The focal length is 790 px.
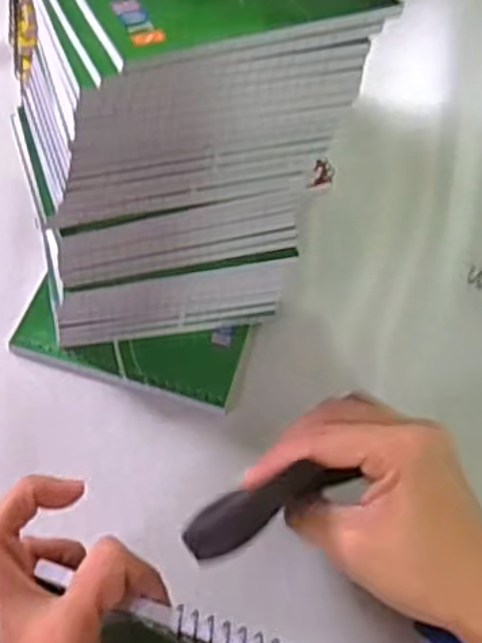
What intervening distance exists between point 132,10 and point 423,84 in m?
0.369

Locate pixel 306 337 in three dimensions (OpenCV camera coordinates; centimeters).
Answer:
(3.7, 0.8, 47.2)

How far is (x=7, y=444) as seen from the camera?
426mm

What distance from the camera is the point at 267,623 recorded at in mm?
389

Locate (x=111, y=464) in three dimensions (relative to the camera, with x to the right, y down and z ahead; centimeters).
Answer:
(-7.0, 7.6, 42.8)

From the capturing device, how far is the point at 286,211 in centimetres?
42.6

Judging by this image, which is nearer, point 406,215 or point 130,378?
point 130,378

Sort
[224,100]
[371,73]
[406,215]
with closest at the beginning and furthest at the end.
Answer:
1. [224,100]
2. [406,215]
3. [371,73]

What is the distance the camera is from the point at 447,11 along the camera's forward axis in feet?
2.195

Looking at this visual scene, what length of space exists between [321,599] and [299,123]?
8.95 inches

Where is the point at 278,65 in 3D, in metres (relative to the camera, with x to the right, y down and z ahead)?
(0.015, -0.109, 0.332)

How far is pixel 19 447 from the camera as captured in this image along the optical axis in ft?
1.401

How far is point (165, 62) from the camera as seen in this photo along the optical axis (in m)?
0.305

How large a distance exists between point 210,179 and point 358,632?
22.6cm

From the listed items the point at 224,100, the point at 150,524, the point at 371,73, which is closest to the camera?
the point at 224,100

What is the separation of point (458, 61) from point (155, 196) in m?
0.374

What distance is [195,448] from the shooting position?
43.5 centimetres

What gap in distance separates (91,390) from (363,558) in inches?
7.25

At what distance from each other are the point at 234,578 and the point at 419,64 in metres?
0.439

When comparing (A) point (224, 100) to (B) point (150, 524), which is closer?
(A) point (224, 100)

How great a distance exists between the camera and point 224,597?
38.8 cm

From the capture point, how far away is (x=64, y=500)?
0.329 m

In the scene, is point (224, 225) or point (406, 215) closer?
point (224, 225)
